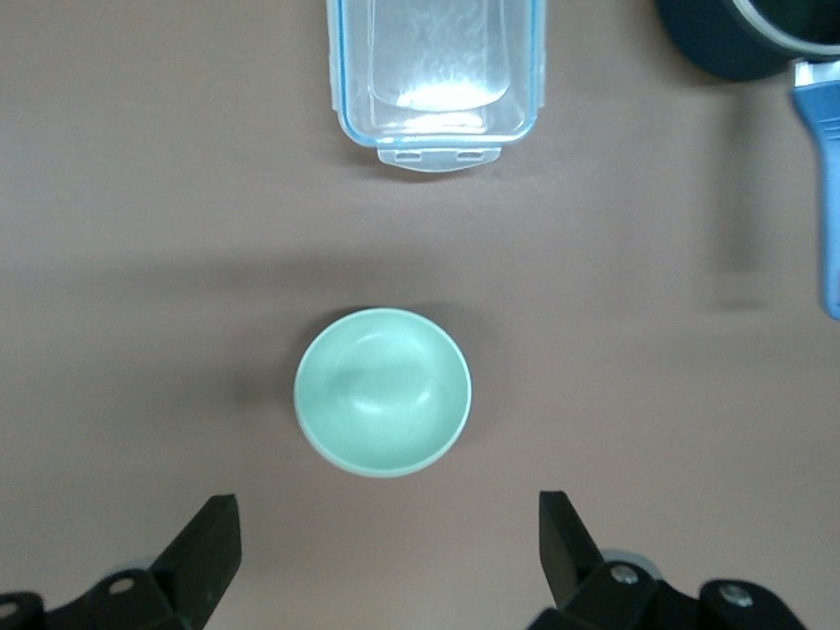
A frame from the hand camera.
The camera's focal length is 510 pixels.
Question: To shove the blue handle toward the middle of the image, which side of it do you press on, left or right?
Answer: right

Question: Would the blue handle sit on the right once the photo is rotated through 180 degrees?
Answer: no

